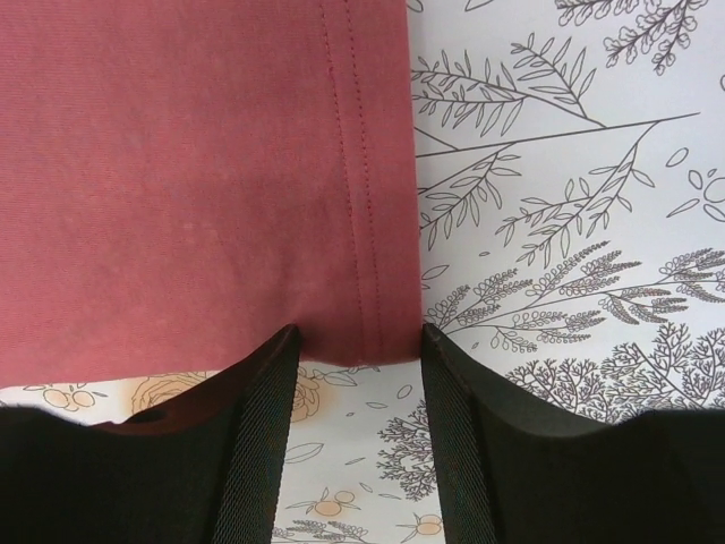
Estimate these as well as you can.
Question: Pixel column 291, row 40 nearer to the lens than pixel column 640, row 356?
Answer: Yes

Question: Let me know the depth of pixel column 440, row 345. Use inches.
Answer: 4.8

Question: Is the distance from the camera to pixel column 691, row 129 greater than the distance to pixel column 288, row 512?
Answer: No

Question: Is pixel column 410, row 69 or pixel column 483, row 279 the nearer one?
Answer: pixel column 410, row 69

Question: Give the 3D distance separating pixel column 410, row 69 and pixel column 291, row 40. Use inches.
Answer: 1.2

